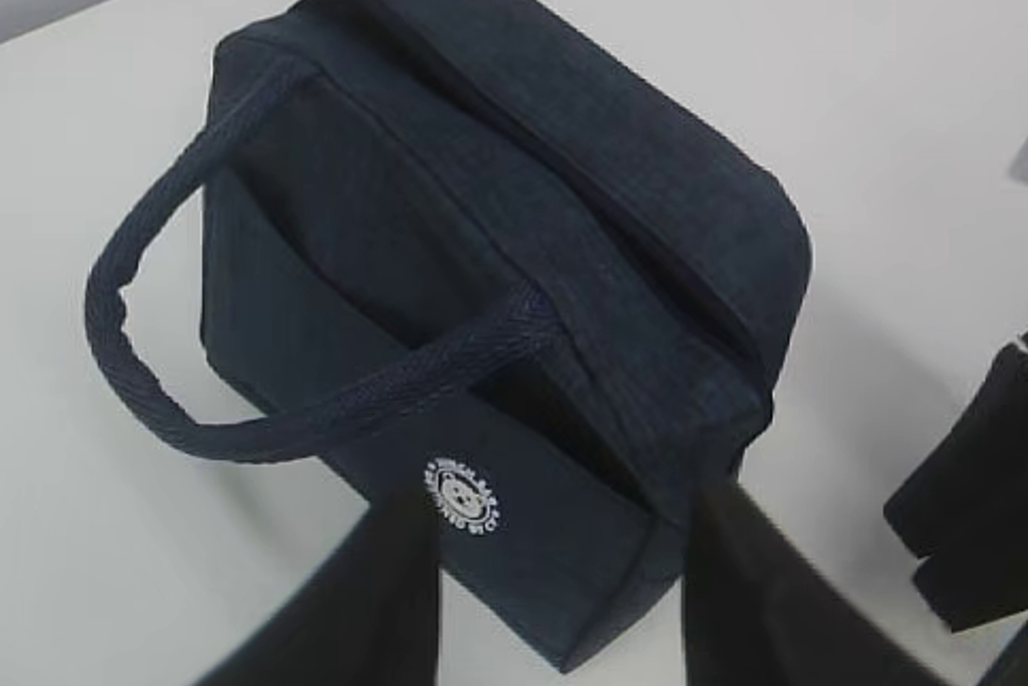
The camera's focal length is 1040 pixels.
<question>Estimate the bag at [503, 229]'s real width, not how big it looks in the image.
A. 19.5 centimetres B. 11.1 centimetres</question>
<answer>A.</answer>
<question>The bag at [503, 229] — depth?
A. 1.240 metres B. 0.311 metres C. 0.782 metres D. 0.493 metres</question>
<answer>B.</answer>
